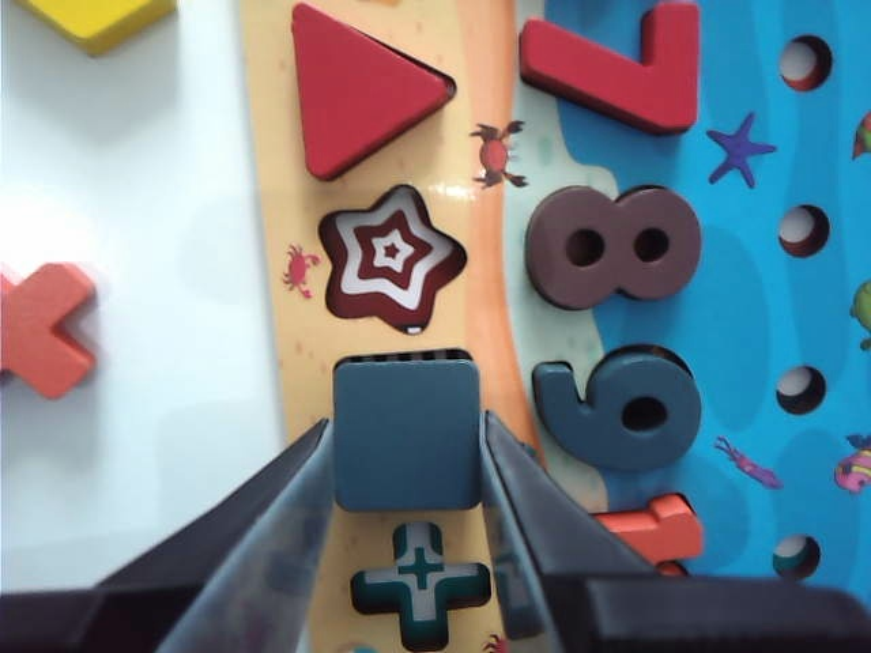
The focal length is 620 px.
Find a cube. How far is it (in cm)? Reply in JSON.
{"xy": [406, 434], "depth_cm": 13.1}
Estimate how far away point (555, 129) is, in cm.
14.2
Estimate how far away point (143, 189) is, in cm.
14.0
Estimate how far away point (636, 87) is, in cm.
13.4
